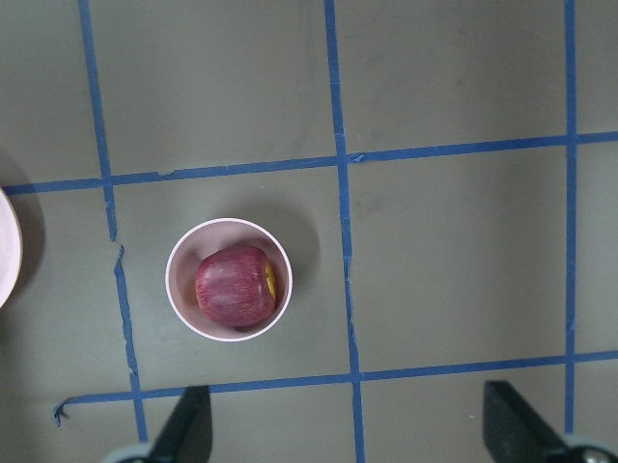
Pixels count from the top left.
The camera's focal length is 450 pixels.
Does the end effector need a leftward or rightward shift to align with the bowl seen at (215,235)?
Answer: left
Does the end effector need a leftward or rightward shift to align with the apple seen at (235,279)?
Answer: left
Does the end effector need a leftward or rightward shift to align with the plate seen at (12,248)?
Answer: left
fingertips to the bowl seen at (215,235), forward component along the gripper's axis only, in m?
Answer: 0.304 metres
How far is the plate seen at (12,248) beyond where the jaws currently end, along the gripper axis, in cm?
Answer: 28.8 centimetres
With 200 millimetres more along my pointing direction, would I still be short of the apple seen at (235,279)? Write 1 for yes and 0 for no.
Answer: 1
